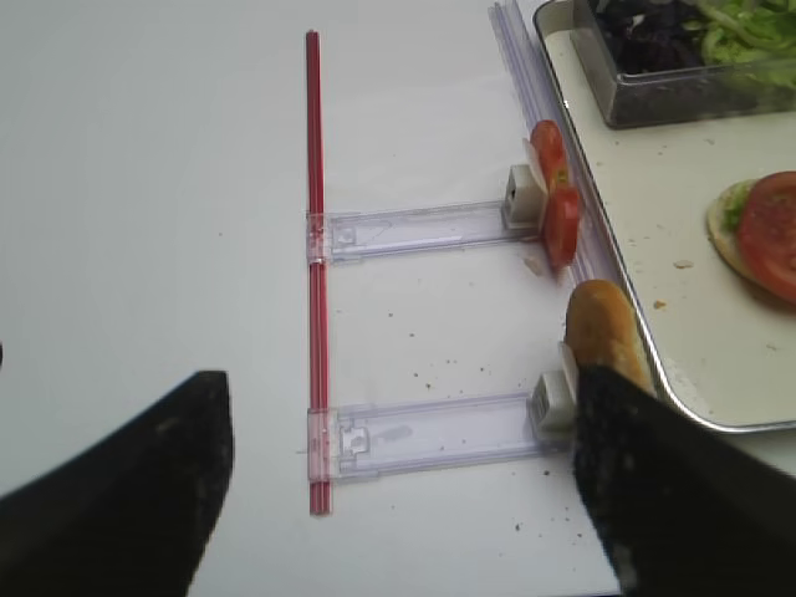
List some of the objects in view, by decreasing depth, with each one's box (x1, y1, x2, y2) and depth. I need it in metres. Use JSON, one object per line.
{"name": "clear plastic strip", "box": [489, 0, 617, 282], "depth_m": 0.499}
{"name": "green lettuce", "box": [696, 0, 796, 90], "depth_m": 0.467}
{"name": "clear plastic container", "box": [572, 0, 796, 128], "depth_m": 0.426}
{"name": "clear plastic strip", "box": [307, 200, 539, 264], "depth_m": 0.409}
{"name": "green lettuce", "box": [723, 180, 755, 231], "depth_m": 0.381}
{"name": "bread bun", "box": [706, 179, 759, 284], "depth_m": 0.377}
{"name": "red tomato slice", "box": [530, 121, 568, 194], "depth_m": 0.371}
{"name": "red tomato slice", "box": [736, 172, 796, 303], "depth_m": 0.357}
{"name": "red tomato slice", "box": [542, 187, 580, 269], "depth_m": 0.349}
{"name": "white tray", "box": [534, 1, 796, 433], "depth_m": 0.348}
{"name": "clear plastic strip", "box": [308, 393, 571, 481], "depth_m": 0.331}
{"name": "red plastic strip", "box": [306, 31, 331, 515], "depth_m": 0.317}
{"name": "bread bun", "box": [565, 280, 654, 394], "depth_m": 0.272}

